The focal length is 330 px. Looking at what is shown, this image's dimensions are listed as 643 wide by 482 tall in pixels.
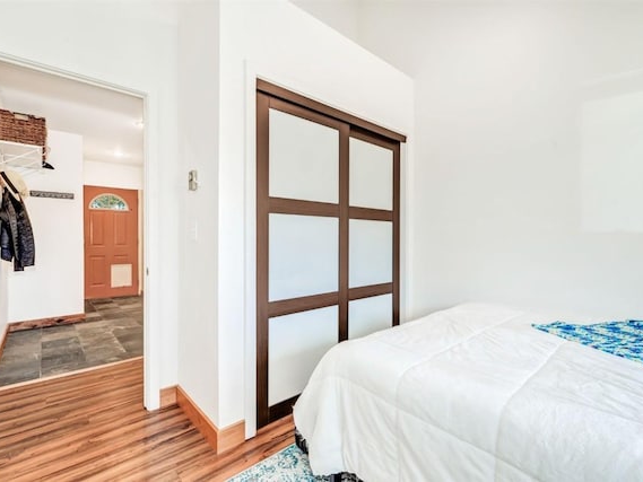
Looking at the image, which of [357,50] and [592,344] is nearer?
[592,344]

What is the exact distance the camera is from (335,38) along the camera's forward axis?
228cm

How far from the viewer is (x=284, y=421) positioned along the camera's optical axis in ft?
6.72

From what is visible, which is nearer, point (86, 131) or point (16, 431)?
point (16, 431)

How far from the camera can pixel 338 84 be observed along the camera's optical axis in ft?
7.56

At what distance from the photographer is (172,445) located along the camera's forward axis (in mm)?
1840

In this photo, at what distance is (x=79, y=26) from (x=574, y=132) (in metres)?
3.19

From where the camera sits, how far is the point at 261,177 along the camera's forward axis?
1.93 m

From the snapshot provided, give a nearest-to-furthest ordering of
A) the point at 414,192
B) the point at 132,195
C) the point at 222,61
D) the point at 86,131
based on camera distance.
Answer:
the point at 222,61 < the point at 414,192 < the point at 86,131 < the point at 132,195

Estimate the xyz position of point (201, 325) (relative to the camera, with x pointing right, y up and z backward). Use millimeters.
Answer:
(-706, -501, -1962)

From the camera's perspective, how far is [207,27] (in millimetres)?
1889

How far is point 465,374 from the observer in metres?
1.13

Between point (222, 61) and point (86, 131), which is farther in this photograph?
point (86, 131)

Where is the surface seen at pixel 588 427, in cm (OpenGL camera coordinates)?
(70, -49, -83)

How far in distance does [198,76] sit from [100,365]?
2609 millimetres

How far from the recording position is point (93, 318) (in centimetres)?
459

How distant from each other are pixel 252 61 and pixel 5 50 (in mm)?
1297

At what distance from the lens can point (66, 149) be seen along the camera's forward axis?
4465 mm

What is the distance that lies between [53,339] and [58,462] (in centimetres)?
257

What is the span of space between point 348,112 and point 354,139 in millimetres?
225

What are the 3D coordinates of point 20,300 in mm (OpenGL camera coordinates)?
(-3670, -733, -4126)

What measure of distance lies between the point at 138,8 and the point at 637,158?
3.30 metres

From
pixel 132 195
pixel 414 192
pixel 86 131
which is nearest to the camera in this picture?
pixel 414 192
